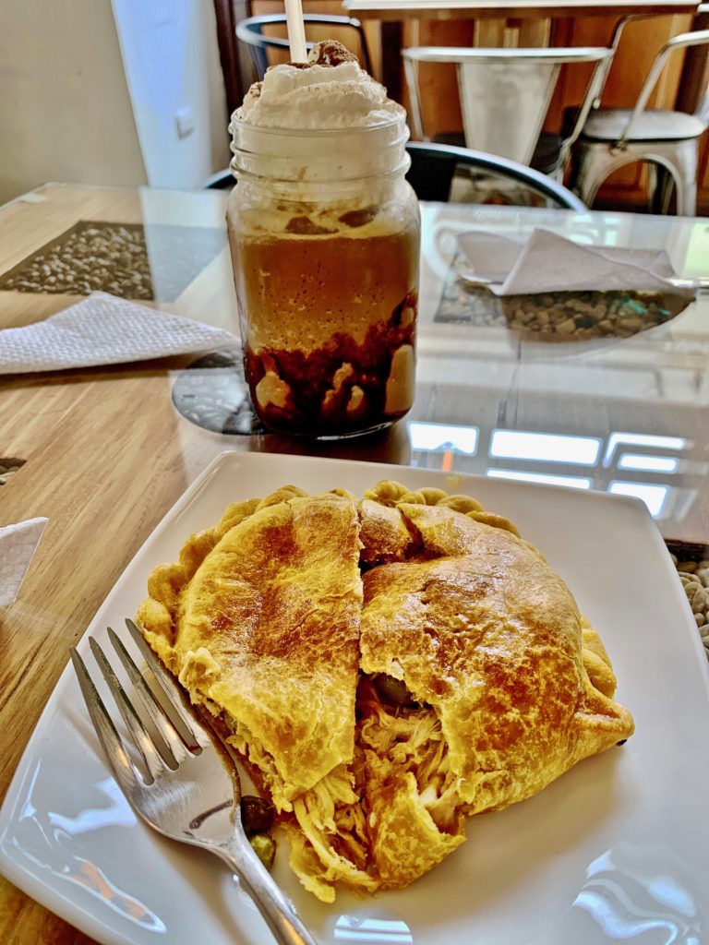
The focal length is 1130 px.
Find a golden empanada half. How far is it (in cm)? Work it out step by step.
Position in the image: (490, 658)
Edges: (400, 505), (558, 774)
Size in pixels = √((558 - 400)² + (774 - 505)²) = 312 px
Physical size ≈ 9.4 cm
Depth = focal length × physical size / size in pixels = 1130 × 9.4 / 312 = 34.0 cm
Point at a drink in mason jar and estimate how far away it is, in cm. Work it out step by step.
Position in the image: (323, 249)
Edges: (315, 48), (335, 436)
Size in pixels = √((335 - 315)² + (436 - 48)²) = 389 px
Physical size ≈ 15.1 cm
Depth = focal length × physical size / size in pixels = 1130 × 15.1 / 389 = 43.9 cm
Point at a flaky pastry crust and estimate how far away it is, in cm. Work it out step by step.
Position in the image: (368, 632)
Edges: (153, 576), (603, 749)
Size in pixels = √((603 - 153)² + (749 - 576)²) = 482 px
Physical size ≈ 14.6 cm
Depth = focal length × physical size / size in pixels = 1130 × 14.6 / 482 = 34.2 cm
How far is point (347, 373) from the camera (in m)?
0.46
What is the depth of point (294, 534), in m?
0.39
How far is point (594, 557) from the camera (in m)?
0.40
